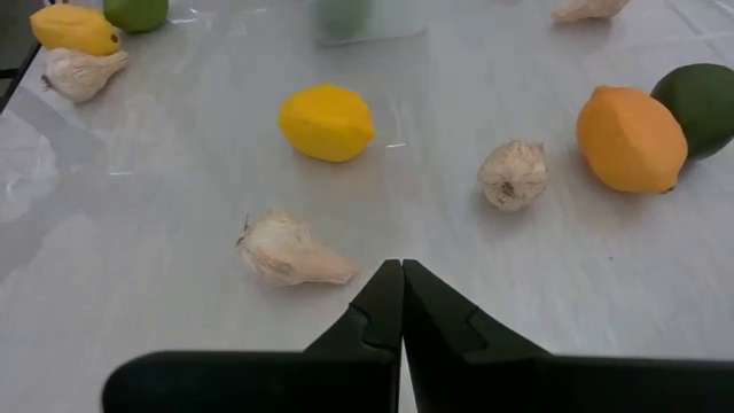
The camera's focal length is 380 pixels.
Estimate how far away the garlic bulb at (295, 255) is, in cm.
20.3
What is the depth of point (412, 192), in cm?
25.5
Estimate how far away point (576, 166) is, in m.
0.26
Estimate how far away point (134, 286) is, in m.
0.23
